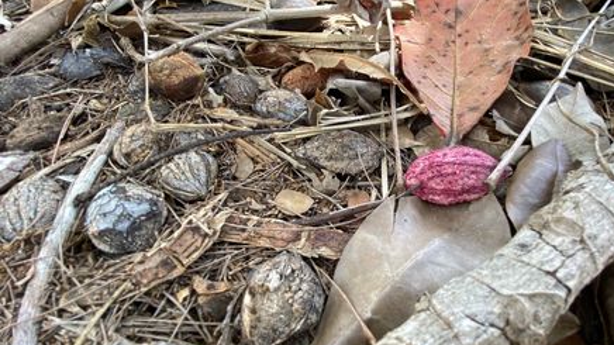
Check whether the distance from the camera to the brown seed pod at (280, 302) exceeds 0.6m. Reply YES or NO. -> NO.
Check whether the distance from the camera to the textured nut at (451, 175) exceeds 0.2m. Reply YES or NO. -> YES.
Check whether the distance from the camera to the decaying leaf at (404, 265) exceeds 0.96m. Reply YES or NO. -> NO.
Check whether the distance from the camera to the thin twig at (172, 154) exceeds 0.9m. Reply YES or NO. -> NO.
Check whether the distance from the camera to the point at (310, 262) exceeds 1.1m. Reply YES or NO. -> NO.
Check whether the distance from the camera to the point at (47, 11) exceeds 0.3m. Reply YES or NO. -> YES.
